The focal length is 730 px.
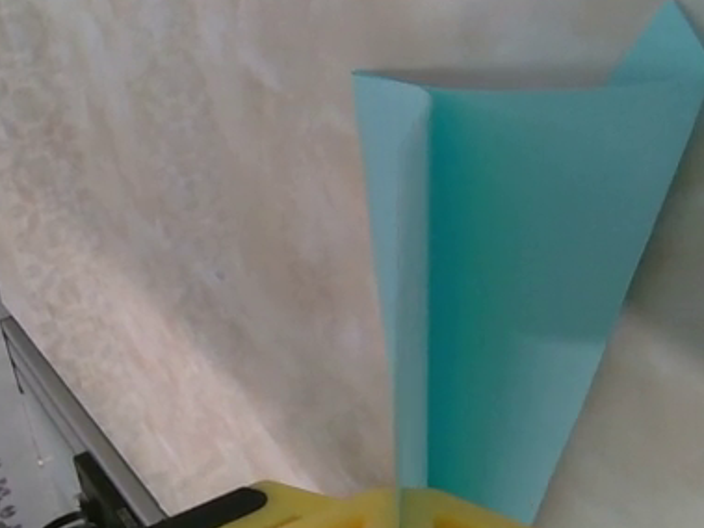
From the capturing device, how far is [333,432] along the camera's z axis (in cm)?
20.4

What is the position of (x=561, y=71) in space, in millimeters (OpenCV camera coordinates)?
(32, -29, 108)

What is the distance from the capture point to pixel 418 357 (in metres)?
0.153

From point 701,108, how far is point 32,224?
419 millimetres

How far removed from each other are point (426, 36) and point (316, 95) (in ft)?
0.129

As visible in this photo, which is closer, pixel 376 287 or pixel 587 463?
pixel 587 463

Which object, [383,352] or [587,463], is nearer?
[587,463]

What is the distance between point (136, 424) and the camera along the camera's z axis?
380mm

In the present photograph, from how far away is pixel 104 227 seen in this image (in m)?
0.323

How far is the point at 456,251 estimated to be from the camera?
0.136 metres

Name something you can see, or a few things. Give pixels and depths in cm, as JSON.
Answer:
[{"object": "paper", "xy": [521, 298], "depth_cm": 12.6}, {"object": "bench", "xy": [179, 73], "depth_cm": 21.6}]

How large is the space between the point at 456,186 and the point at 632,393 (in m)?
0.046

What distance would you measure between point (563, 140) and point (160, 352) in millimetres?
235

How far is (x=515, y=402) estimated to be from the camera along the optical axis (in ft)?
0.445

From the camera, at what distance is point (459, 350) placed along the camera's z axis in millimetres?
143

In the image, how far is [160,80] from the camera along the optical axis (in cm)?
22.7

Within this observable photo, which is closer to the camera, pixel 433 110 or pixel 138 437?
pixel 433 110

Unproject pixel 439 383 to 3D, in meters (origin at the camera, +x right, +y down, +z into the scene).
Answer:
(0.018, 0.025, 0.151)
